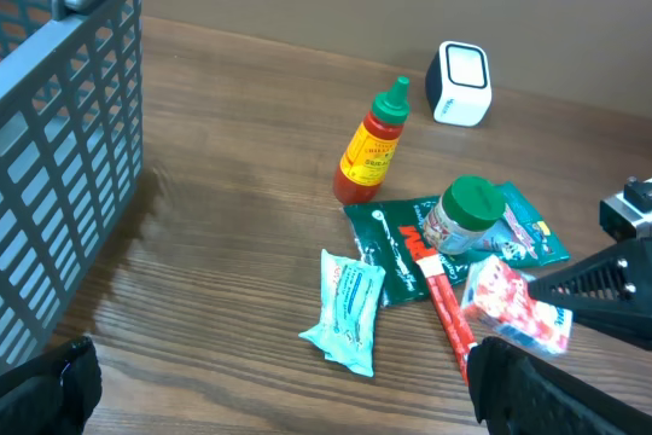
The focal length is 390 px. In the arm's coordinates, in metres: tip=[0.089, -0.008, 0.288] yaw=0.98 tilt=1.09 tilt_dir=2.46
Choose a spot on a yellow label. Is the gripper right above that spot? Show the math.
Yellow label: pixel (365, 162)
Spot straight below the gripper: below the image
Offset right in the image ~ 0.128 m
Offset up in the image ~ 0.300 m
Image right, in the arm's axes = (cos(yaw), sin(yaw)) = (cos(0.98), sin(0.98)) = (0.557, 0.830)
Image up, in the arm's axes = (-sin(yaw), cos(yaw)) = (-0.830, 0.557)
Move = offset right * image right + offset up * image up = 0.128 * (0.557, 0.830) + 0.300 * (-0.830, 0.557) = (-0.178, 0.273) m
Target = tip + move = (0.089, -0.008) + (-0.178, 0.273) = (-0.089, 0.265) m
Length of the move = sqrt((-0.178)**2 + 0.273**2) = 0.326 m
Lined up (within 0.02 m)? 0.326 >= 0.02, so no
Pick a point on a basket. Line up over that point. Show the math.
Basket: pixel (21, 67)
Spot straight below the gripper: below the image
Offset right in the image ~ -0.127 m
Offset up in the image ~ 0.141 m
Image right, in the arm's axes = (cos(yaw), sin(yaw)) = (cos(0.98), sin(0.98)) = (0.557, 0.830)
Image up, in the arm's axes = (-sin(yaw), cos(yaw)) = (-0.830, 0.557)
Move = offset right * image right + offset up * image up = -0.127 * (0.557, 0.830) + 0.141 * (-0.830, 0.557) = (-0.188, -0.027) m
Target = tip + move = (0.089, -0.008) + (-0.188, -0.027) = (-0.099, -0.035) m
Length of the move = sqrt((-0.188)**2 + (-0.027)**2) = 0.190 m
Already lined up (within 0.02 m)? 0.190 >= 0.02, so no
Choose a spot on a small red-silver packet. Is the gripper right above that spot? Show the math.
Small red-silver packet: pixel (528, 320)
Spot straight below the gripper: below the image
Offset right in the image ~ 0.205 m
Offset up in the image ~ 0.080 m
Image right, in the arm's axes = (cos(yaw), sin(yaw)) = (cos(0.98), sin(0.98)) = (0.557, 0.830)
Image up, in the arm's axes = (-sin(yaw), cos(yaw)) = (-0.830, 0.557)
Move = offset right * image right + offset up * image up = 0.205 * (0.557, 0.830) + 0.080 * (-0.830, 0.557) = (0.048, 0.215) m
Target = tip + move = (0.089, -0.008) + (0.048, 0.215) = (0.137, 0.207) m
Length of the move = sqrt(0.048**2 + 0.215**2) = 0.220 m
Lined up (within 0.02 m)? 0.220 >= 0.02, so no
